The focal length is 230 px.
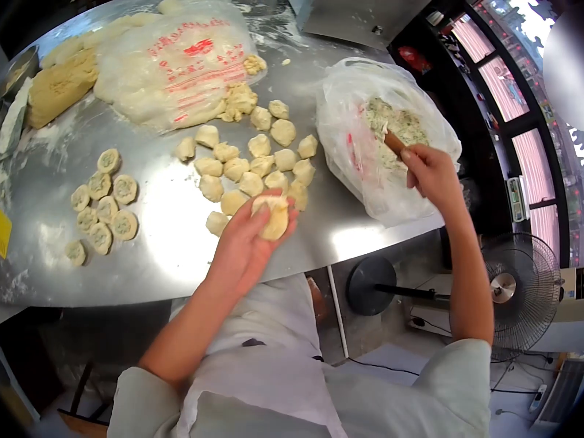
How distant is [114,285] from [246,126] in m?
0.453

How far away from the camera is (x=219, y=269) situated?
272 millimetres

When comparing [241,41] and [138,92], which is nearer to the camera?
[138,92]

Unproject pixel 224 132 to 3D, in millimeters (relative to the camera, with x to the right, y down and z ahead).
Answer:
(-147, -186, 447)

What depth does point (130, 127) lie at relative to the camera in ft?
1.220

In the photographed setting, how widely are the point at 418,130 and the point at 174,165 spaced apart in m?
0.580

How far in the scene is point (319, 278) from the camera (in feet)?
4.479

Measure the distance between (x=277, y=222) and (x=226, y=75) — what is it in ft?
1.150

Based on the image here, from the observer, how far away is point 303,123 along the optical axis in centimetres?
53.1

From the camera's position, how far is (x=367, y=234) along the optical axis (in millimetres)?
516

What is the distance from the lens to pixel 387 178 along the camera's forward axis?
1.279ft

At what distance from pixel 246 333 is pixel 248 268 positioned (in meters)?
0.187

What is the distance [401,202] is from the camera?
372 millimetres

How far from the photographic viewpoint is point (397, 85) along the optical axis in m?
0.411

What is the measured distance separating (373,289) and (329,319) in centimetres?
37.5

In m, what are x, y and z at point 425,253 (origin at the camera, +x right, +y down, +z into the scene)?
(1.107, 0.294, 1.612)

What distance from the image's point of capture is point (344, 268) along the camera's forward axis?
1.493 metres

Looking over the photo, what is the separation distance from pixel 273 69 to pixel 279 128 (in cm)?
20.5

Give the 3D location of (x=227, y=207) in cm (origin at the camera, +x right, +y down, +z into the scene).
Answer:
(-12.5, -2.3, 42.3)
